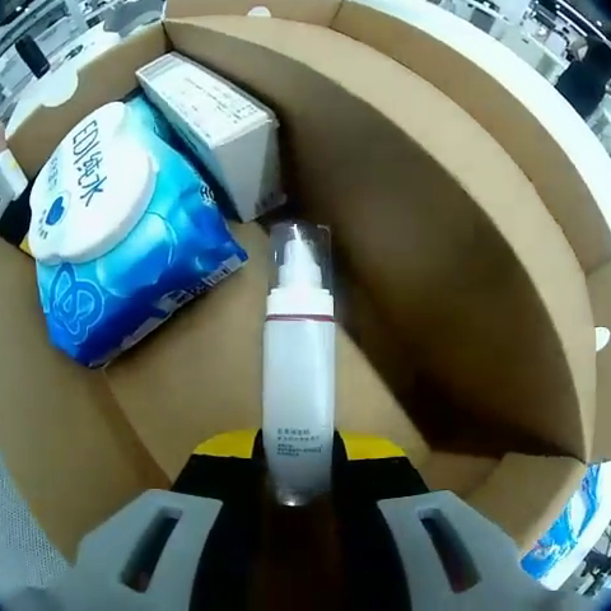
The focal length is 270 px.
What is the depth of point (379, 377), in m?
0.12
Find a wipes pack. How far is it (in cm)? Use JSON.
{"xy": [119, 228], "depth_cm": 7.6}
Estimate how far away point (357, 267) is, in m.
0.12
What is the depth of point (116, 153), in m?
0.08
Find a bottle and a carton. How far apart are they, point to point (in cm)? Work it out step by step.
Bottle: pixel (295, 369), depth ≈ 10.0 cm
Carton: pixel (206, 120), depth ≈ 7.7 cm
Difference across the image ≈ 9.8 cm
Depth difference = 10.0 - 7.7 = 2.3 cm
Distance = sqrt(difference across the image^2 + depth difference^2) = sqrt(9.8^2 + 2.3^2) = 10.1 cm
